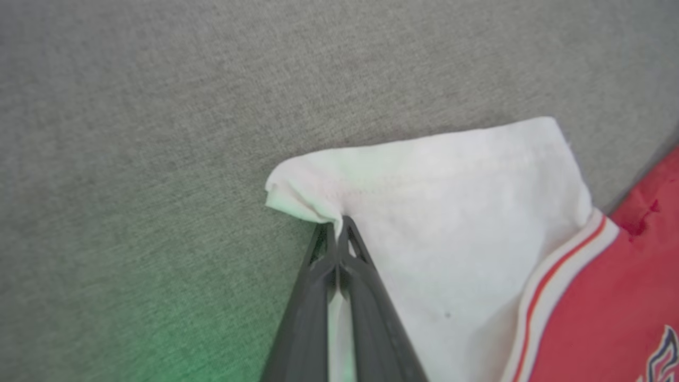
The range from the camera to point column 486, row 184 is 0.129 metres.
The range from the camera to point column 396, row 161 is 0.116 metres.
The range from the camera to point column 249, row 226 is 0.107 metres.
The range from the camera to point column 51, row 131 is 0.097 metres.
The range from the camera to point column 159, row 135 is 0.105 metres.
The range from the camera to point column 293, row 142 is 0.115 metres.
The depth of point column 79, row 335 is 0.091 metres.
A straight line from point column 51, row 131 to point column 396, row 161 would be 0.139 metres long.
